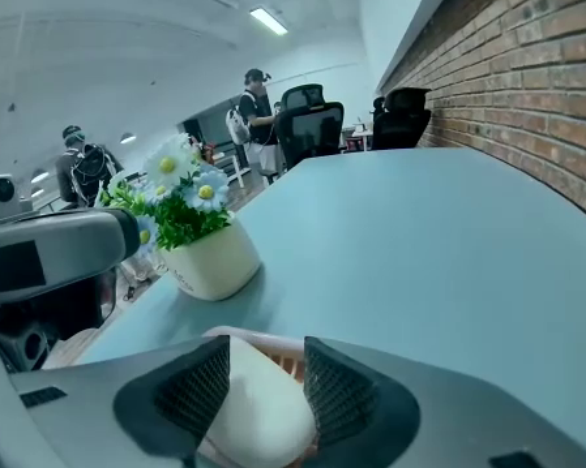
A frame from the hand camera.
pixel of the pink soap dish = [262, 339]
point [377, 323] depth estimate = 15.7 centimetres.
